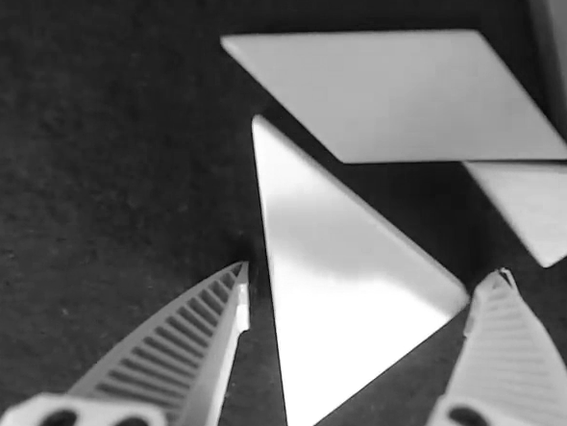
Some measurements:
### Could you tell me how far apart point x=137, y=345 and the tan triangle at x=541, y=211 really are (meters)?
0.094 m

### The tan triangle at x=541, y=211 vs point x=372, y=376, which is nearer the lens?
the tan triangle at x=541, y=211

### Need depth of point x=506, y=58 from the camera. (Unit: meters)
0.092 m

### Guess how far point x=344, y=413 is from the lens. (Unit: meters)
0.139 m

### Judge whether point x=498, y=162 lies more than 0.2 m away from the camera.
no

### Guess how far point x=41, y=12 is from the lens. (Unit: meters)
0.088 m

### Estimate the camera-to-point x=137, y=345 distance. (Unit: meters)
0.090 m

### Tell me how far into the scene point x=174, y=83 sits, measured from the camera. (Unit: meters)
0.094 m

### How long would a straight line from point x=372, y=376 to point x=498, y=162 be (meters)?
0.069 m

